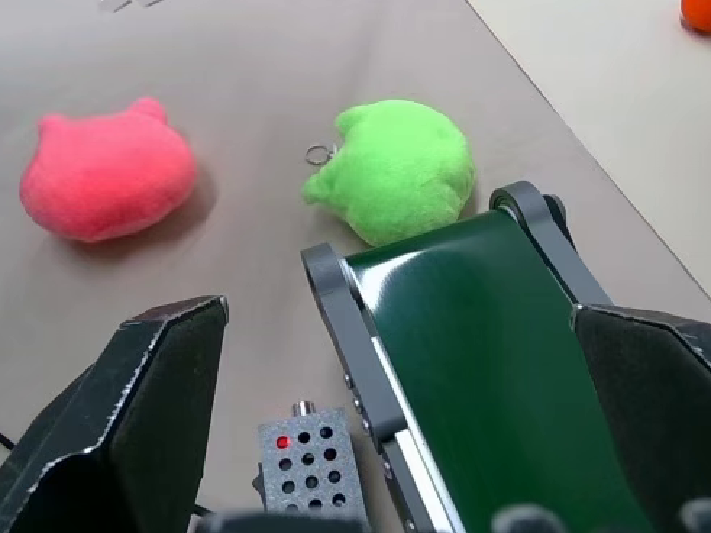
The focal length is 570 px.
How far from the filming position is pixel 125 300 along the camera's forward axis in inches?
12.65

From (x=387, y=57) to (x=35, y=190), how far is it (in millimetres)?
263

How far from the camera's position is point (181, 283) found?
32.7cm

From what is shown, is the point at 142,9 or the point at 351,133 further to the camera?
the point at 142,9

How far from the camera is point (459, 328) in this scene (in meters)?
0.241

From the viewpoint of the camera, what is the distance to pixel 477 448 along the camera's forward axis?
0.689 feet

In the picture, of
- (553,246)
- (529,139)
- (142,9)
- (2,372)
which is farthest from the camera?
(142,9)

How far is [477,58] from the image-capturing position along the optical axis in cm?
43.1

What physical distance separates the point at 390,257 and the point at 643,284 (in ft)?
0.490

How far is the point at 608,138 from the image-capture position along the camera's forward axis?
37.4 cm

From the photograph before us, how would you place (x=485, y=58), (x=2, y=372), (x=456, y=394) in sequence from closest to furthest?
(x=456, y=394) → (x=2, y=372) → (x=485, y=58)

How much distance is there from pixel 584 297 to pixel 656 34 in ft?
0.988

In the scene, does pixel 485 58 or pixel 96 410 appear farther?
pixel 485 58

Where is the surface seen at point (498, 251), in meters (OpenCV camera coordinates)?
(0.065, -0.007, 0.261)

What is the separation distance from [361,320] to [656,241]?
0.192 metres

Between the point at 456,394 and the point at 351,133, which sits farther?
the point at 351,133

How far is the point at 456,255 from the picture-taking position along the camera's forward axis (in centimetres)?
26.1

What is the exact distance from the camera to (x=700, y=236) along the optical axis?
1.068ft

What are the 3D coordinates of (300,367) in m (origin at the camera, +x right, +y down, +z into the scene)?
(-0.028, 0.052, 0.294)

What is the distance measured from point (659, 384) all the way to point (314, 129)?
345 mm

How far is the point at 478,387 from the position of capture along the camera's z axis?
0.736ft

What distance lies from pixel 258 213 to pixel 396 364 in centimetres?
16.3

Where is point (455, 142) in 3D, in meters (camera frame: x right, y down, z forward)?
(0.057, -0.070, 0.326)
